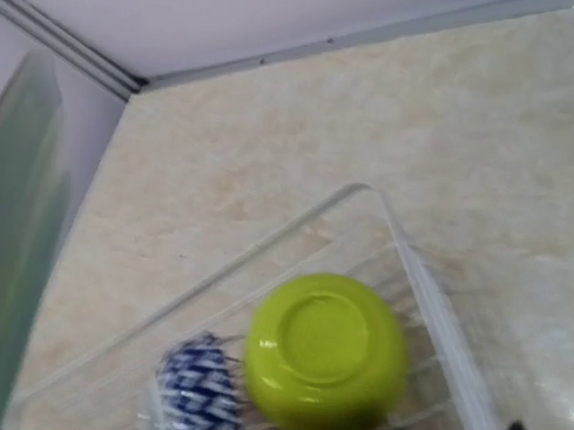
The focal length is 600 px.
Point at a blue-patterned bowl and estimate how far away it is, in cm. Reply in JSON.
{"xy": [194, 378], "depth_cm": 38.2}
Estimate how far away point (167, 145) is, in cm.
78.0
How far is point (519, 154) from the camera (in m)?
0.42
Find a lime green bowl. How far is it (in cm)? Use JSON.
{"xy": [324, 361], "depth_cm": 34.2}
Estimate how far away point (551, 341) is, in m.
0.34
